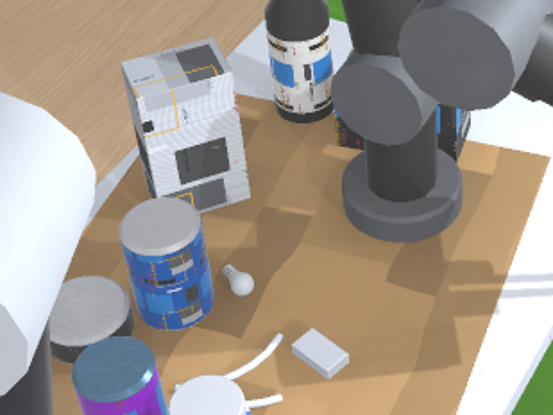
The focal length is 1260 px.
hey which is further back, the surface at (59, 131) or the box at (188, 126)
The box at (188, 126).
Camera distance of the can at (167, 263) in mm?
1139 millimeters.
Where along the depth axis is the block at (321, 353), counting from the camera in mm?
1151 millimeters.
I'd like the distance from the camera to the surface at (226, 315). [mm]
1213 millimeters.
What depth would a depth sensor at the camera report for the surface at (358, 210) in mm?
1253 millimeters.
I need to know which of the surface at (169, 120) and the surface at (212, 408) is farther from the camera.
The surface at (169, 120).
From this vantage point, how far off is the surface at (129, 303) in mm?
1194 millimeters.
